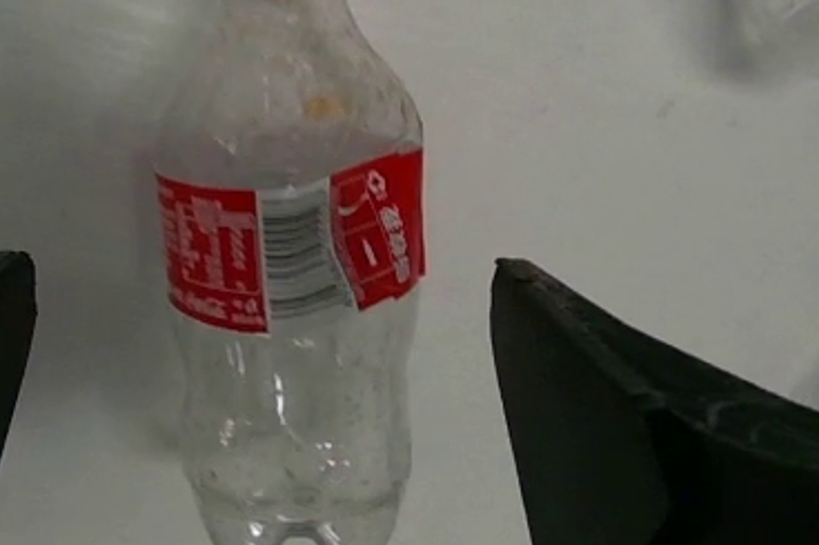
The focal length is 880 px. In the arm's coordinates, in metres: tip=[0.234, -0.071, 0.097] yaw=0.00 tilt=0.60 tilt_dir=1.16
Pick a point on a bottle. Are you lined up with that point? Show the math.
Bottle: at (290, 161)
Spot straight below the gripper: (226, 213)
Error right in the picture ≈ 0.015 m
Error up in the picture ≈ 0.009 m
Picture right, in the arm's axes = (cos(yaw), sin(yaw)) = (cos(0.00), sin(0.00)) = (1.000, 0.000)
Picture up, in the arm's axes = (-sin(yaw), cos(yaw)) = (0.000, 1.000)
Move = error right · picture right + error up · picture up = 0.015 · (1.000, 0.000) + 0.009 · (0.000, 1.000) = (0.015, 0.009) m
Target = tip + move = (0.234, -0.071) + (0.015, 0.009) = (0.249, -0.062) m
Length of the move = √(0.015² + 0.009²) = 0.017 m
Lined up (within 0.02 m)? 0.017 < 0.02, so yes
